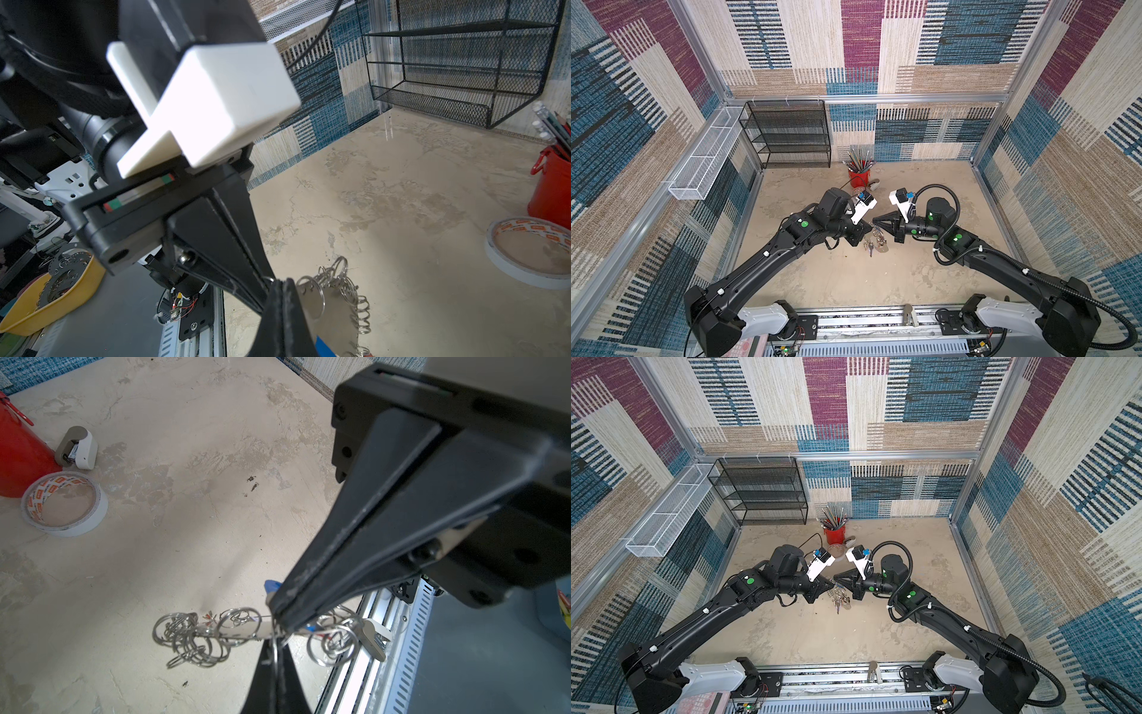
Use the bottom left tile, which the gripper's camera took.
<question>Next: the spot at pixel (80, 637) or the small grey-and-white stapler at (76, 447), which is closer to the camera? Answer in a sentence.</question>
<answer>The spot at pixel (80, 637) is closer to the camera.</answer>
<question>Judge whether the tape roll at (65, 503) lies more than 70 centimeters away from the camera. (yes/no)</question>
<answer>No.</answer>
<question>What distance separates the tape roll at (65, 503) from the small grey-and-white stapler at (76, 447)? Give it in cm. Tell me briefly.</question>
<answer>approx 8.8 centimeters</answer>
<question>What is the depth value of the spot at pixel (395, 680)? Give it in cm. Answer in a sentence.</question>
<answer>I'd estimate 34.7 centimeters.</answer>
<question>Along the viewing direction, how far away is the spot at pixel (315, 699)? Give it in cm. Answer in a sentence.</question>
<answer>That's 30.7 centimeters.</answer>
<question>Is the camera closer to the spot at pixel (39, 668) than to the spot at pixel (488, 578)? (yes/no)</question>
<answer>No.</answer>
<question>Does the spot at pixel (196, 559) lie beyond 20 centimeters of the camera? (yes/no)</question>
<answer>Yes.</answer>
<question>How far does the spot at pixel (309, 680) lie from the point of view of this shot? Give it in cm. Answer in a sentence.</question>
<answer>That's 31.5 centimeters.</answer>
